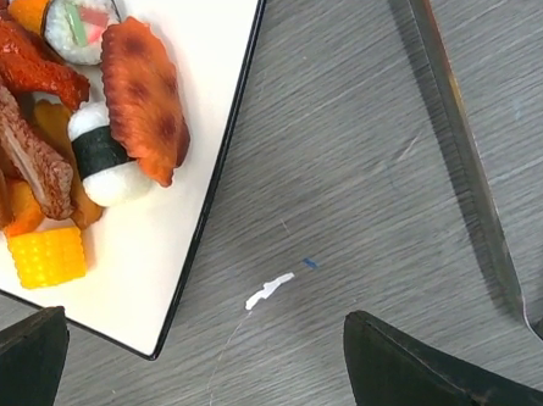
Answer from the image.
**Question:** What forward advance puts the fingertips level with the white plate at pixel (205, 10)?
**Answer:** 14.6 cm

**Question:** Should the end effector go left or right so it's aligned with the food at pixel (139, 73)?
**Answer:** Left

**Question:** How much distance separates the camera from the food at pixel (139, 73)?
**Answer:** 20.7 cm

